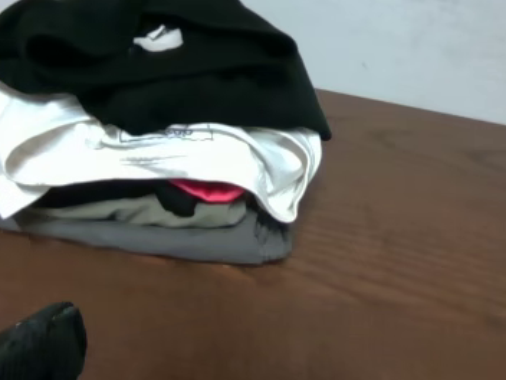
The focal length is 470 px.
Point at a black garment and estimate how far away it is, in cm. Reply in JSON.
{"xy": [55, 48], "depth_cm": 26.1}
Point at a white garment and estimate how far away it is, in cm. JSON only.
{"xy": [46, 146], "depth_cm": 27.3}
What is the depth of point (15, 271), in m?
0.298
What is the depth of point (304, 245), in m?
0.363
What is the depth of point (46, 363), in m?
0.081
